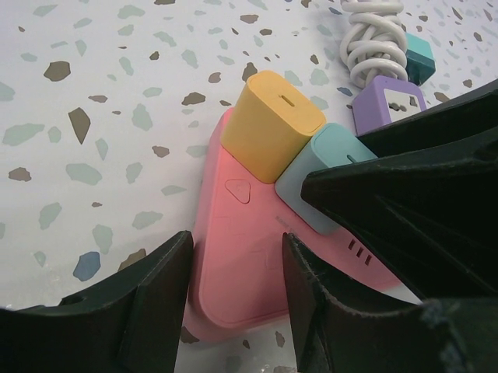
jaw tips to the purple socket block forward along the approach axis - 0.123m
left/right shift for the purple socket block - Right by 0.103m
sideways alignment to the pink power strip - Right by 0.001m
